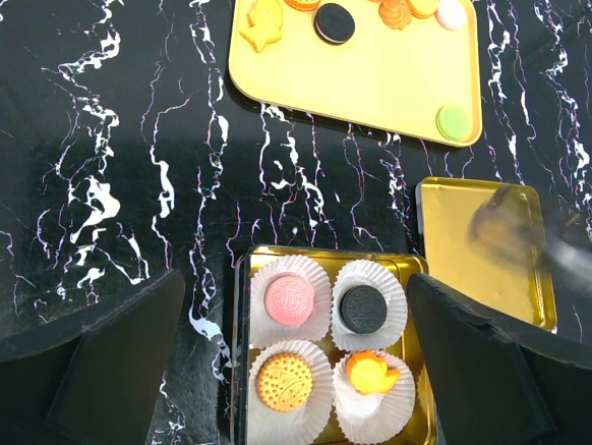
**Given the gold tin at (240, 390) and point (272, 11), return the one farther from the camera.**
Point (272, 11)

**Say whether point (70, 326) is located less than 2 inches from the camera that shot this. Answer yes or no.**
No

**point (290, 17) vs point (576, 252), which is further away**
Point (576, 252)

**Give me the range from the camera to point (42, 358). A rough figure will do. Don't use digits.**
Three inches

**i need the depth for point (120, 271)
A rough figure will do. Don't use digits.**
Thirteen inches

**What depth does the camera see point (465, 425) at? A rough figure will do. Don't use digits.**
Four inches

**Estimate the real-world distance between point (272, 11) and the gold tin at (240, 390). A rough figure will do. Don't use digits.**
Fourteen inches

